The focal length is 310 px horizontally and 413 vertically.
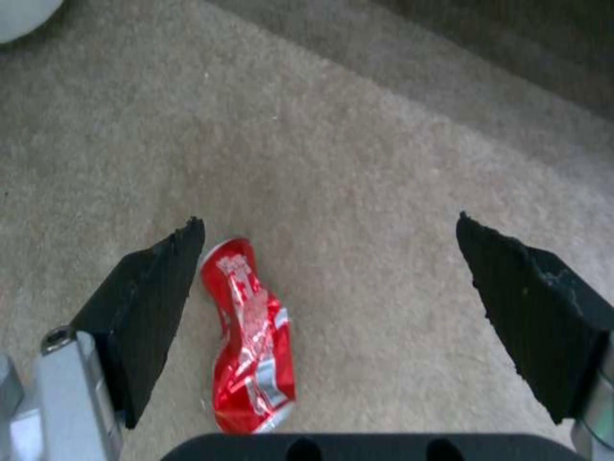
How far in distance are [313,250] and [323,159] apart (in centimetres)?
9.1

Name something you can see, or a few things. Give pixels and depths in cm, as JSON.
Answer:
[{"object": "crushed red wrapper", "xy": [252, 333], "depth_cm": 26.0}]

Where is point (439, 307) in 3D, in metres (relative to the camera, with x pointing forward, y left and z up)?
(0.366, -0.153, -0.073)

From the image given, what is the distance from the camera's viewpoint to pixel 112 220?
30.1cm

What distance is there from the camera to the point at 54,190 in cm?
29.5

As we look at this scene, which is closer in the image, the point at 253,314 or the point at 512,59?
the point at 253,314

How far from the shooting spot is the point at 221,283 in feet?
0.860

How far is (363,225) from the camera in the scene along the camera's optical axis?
371 millimetres

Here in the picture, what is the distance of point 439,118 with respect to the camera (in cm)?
45.4

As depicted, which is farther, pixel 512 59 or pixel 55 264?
pixel 512 59

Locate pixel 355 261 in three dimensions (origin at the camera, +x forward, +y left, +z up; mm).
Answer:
(356, -52, -31)

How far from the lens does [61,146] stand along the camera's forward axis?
0.307m

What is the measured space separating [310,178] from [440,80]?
25.9cm

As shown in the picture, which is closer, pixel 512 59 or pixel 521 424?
pixel 521 424

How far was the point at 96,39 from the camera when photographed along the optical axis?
349 mm

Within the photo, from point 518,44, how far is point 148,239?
639mm

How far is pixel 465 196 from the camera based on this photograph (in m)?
0.424

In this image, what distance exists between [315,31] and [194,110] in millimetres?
195
